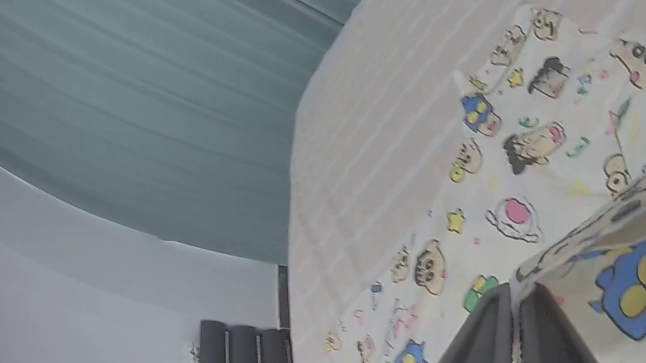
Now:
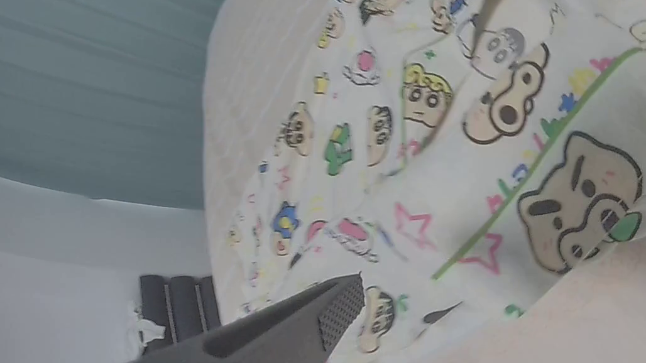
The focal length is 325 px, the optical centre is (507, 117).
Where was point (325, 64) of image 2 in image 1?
[460, 200]
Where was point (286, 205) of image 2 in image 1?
[411, 343]
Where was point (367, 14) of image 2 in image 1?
[518, 161]
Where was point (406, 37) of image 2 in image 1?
[576, 201]
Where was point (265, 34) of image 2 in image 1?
[369, 131]
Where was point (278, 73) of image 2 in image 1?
[389, 184]
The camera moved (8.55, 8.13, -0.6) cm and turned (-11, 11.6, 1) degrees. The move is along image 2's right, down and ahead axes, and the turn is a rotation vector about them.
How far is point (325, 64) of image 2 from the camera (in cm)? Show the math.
Same point in image 1: (460, 200)
Lens distortion: too large to triangulate
Depth ≈ 32.3 cm
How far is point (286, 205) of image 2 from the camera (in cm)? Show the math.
Same point in image 1: (411, 343)
Lens distortion: too large to triangulate
Depth ≈ 30.8 cm
